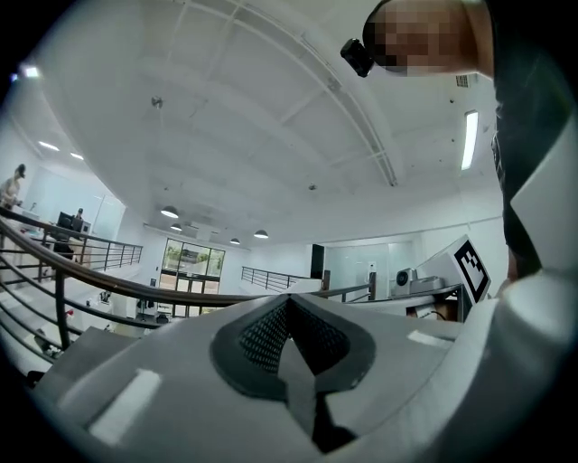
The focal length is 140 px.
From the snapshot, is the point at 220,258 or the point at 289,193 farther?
the point at 220,258

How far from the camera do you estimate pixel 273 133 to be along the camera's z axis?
2351mm

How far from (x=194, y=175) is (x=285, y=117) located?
3401 mm

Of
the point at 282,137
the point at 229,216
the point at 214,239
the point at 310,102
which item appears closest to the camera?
the point at 310,102

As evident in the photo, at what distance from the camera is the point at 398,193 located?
301.4 centimetres

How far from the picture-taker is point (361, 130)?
6.225 ft

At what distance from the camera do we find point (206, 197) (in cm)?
486.5

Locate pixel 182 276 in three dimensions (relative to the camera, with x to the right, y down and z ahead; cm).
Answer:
(-586.3, 261.9, 617.8)

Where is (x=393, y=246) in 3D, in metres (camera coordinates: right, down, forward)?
(3.993, 0.678, 4.486)

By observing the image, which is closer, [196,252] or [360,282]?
[360,282]

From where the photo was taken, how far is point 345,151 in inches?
103.58

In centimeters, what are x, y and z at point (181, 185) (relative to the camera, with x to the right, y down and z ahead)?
(-391.7, -155.7, 406.0)

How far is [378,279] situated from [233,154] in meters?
6.368

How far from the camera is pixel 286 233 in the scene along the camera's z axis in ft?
19.096

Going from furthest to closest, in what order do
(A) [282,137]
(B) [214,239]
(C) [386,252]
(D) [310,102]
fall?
(B) [214,239] > (C) [386,252] > (A) [282,137] > (D) [310,102]

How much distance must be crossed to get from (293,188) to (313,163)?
138.7cm

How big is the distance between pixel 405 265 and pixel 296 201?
474.1cm

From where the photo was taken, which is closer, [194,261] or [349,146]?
[349,146]

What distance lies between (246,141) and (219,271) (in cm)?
741.2

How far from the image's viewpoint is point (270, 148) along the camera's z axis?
284.9 cm

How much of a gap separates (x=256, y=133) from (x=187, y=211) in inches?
214.26

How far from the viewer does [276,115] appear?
203.6 cm

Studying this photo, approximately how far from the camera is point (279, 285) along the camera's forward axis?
5660 millimetres
